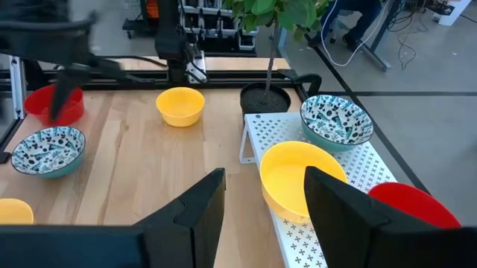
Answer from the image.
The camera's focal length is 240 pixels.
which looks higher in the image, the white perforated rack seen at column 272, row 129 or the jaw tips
The white perforated rack seen at column 272, row 129.

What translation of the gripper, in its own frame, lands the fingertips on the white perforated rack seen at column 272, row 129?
Right: 48 millimetres, then down: 88 millimetres, then forward: 322 millimetres.

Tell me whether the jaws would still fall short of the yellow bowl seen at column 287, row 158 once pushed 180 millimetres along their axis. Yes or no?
Yes.

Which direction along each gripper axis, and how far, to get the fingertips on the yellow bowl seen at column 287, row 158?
Right: 61 millimetres, then down: 107 millimetres, then forward: 237 millimetres.

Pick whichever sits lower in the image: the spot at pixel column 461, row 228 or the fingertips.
The spot at pixel column 461, row 228.

